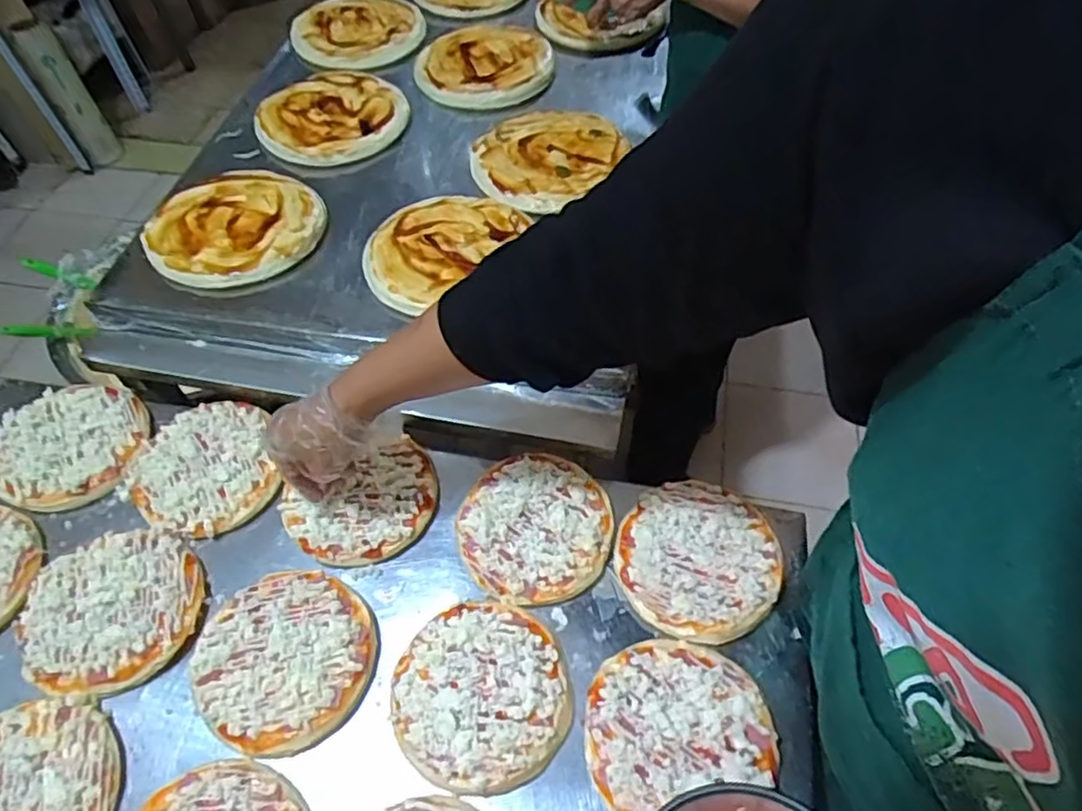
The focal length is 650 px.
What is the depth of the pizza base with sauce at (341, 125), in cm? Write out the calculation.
Edges: (255, 132), (410, 106)
Real size ~ 22.2 cm
Apparent size = sqrt((410 - 255)**2 + (132 - 106)**2) = 157 px
Depth = focal length * real size / apparent size = 650 * 22.2 / 157 = 91.9 cm
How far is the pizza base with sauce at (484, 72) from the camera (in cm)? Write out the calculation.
Edges: (413, 69), (555, 69)
Real size ~ 21.5 cm
Apparent size = 555 - 413 = 142 px
Depth = focal length * real size / apparent size = 650 * 21.5 / 142 = 98.4 cm
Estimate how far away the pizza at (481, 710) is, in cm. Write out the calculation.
Edges: (481, 601), (481, 796)
Real size ~ 16.3 cm
Apparent size = 796 - 601 = 195 px
Depth = focal length * real size / apparent size = 650 * 16.3 / 195 = 54.3 cm
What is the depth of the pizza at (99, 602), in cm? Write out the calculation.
Edges: (18, 615), (202, 615)
Real size ~ 16.6 cm
Apparent size = 202 - 18 = 184 px
Depth = focal length * real size / apparent size = 650 * 16.6 / 184 = 58.6 cm
